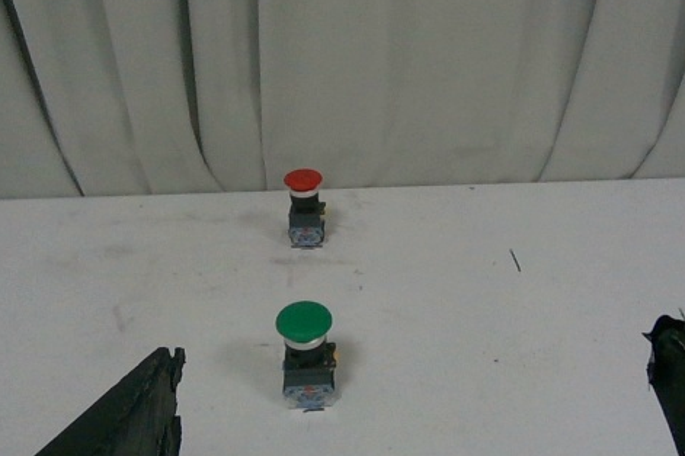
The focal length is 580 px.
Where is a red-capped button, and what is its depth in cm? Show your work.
Position in the image: (300, 180)
Endpoints: (284, 180), (322, 180)
Apparent span = 322 - 284 = 38 px
Actual span: about 3.7 cm
Depth = focal length * actual span / apparent span = 580 * 3.7 / 38 = 56.5 cm
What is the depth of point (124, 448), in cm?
8.0
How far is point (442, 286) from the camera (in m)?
0.543
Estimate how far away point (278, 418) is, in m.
0.416
